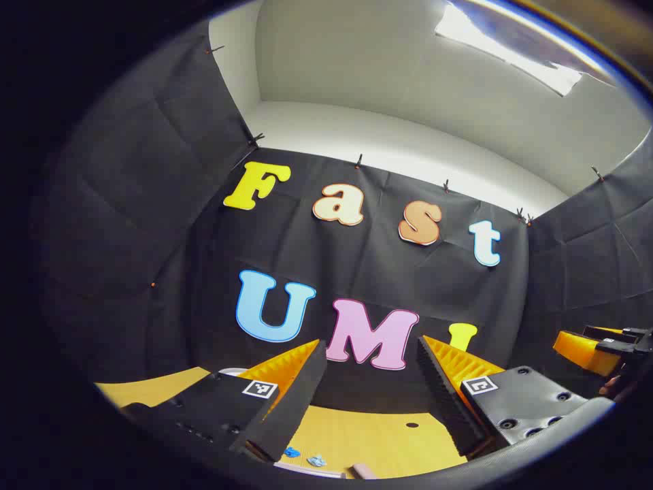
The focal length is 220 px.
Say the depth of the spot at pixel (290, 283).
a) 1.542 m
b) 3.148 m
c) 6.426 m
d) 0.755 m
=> d
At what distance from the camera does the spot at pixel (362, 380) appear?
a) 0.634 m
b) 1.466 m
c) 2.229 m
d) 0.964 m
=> a
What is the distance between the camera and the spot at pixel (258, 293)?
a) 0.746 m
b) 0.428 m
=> a
